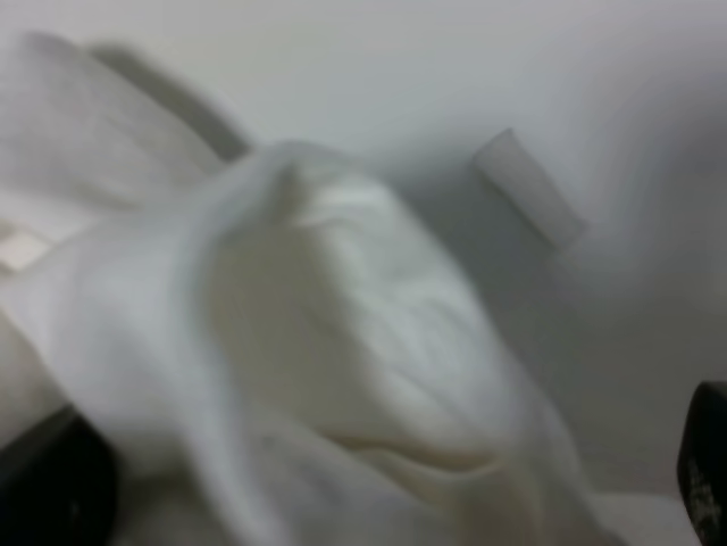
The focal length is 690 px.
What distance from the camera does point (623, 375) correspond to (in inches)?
6.17

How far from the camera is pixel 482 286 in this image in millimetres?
155

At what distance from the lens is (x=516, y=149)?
6.06 inches

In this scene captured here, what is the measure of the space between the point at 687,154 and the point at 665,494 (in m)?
0.076

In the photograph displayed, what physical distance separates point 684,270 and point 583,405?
38 mm

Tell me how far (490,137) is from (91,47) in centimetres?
9.0

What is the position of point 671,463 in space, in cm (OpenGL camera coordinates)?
(6.9, -4.3, -15.6)

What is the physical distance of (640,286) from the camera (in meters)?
0.155

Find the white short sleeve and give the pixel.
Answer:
[342, 330]

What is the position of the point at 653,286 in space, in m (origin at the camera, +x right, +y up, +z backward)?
(0.065, -0.004, -0.155)

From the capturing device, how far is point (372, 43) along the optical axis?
153 mm

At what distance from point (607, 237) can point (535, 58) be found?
0.043m

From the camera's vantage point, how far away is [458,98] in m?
0.153

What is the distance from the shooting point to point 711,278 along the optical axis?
15.6cm

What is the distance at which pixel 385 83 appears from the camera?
0.153 meters
